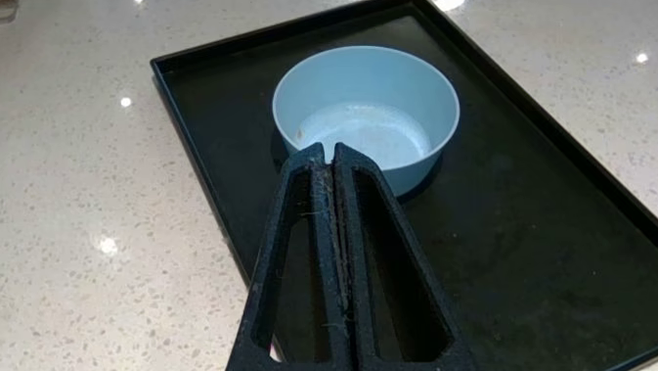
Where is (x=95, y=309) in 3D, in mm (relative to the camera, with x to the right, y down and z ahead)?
(-141, 75, 367)

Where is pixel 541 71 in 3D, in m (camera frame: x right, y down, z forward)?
(0.170, -0.091, 0.533)

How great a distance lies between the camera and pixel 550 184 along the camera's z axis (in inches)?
17.16

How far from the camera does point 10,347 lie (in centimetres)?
34.9

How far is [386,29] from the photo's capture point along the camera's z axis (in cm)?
55.0

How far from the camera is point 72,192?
0.43 metres

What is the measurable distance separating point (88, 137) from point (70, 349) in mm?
176

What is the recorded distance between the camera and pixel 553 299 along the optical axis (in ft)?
1.24

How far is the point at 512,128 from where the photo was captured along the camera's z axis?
472mm

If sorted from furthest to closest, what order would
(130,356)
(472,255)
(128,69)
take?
(128,69)
(472,255)
(130,356)

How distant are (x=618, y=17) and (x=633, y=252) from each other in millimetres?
274

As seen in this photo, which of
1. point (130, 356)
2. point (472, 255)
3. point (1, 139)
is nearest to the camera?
point (130, 356)

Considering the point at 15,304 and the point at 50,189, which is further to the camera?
the point at 50,189

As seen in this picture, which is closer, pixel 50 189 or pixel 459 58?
pixel 50 189

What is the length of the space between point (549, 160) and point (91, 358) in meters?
0.33

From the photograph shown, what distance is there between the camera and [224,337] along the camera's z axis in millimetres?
358

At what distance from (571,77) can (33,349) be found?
44.3 centimetres

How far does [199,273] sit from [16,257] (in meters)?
0.12

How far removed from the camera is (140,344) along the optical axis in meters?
0.35

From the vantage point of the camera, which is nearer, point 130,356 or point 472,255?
point 130,356

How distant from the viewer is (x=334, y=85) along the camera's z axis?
468mm

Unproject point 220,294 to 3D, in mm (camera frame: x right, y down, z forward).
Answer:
(-66, 66, 377)

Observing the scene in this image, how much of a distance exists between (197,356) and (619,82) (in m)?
0.39
